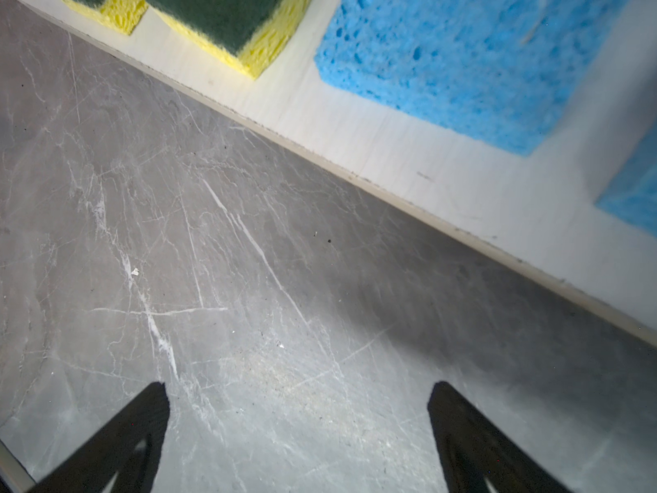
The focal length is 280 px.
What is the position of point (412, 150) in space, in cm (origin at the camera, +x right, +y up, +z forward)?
(2.8, 3.1, 9.9)

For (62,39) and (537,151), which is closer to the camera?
(537,151)

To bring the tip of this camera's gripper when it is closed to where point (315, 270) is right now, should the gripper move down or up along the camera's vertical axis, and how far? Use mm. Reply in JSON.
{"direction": "up", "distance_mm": 34}

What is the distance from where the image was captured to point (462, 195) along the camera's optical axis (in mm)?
94

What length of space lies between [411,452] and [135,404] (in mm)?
137

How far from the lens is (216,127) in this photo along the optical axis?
19.9cm

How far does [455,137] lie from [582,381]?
12.3cm

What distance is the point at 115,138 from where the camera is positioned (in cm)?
22.6

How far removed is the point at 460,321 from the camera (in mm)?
151

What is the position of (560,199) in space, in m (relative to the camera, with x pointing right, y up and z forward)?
(0.067, 0.013, 0.087)

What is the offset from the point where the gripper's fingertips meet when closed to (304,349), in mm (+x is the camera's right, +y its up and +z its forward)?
(-6, -11, 76)

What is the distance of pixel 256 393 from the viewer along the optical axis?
0.18 meters

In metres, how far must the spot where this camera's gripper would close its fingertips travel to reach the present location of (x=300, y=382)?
0.08

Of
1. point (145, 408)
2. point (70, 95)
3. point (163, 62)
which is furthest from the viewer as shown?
point (70, 95)

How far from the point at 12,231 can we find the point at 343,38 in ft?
1.24

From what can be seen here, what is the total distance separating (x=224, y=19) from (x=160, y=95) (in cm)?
16.4

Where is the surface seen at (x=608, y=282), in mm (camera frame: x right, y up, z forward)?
(75, -9, 83)

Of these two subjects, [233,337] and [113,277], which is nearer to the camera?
[233,337]

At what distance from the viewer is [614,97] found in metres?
0.09

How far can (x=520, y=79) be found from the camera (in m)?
0.08

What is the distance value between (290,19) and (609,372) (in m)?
0.20

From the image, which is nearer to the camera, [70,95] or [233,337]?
[233,337]

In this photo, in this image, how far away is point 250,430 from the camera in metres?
0.18

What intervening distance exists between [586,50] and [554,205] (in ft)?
0.12

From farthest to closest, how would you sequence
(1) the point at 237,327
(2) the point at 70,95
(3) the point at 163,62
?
(2) the point at 70,95
(1) the point at 237,327
(3) the point at 163,62

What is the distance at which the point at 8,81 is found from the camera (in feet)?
0.92

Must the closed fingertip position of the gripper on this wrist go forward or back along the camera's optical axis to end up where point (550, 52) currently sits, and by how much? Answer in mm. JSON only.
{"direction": "back", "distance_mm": 18}
